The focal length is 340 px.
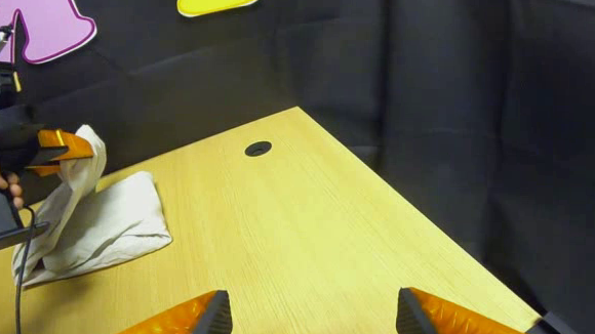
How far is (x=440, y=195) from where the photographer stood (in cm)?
77.7

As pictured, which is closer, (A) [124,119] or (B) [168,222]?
(B) [168,222]

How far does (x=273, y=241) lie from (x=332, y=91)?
0.454 m

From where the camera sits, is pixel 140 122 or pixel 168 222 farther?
pixel 140 122

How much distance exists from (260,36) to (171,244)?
47.4 cm

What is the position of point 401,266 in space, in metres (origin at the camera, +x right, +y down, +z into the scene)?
(0.122, 0.135, 0.360)

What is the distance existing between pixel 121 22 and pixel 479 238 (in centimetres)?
99.5

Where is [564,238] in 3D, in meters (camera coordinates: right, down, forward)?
(0.552, 0.176, 0.504)

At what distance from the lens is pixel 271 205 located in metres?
0.504

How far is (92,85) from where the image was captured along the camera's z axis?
52.7 centimetres

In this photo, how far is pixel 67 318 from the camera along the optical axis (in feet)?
1.148

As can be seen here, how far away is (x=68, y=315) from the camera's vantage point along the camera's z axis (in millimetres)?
354

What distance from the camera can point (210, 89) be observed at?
25.66 inches

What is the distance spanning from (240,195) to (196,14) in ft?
1.261

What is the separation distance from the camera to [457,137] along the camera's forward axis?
2.193 ft

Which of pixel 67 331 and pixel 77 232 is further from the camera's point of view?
pixel 77 232

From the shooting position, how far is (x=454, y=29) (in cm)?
53.7

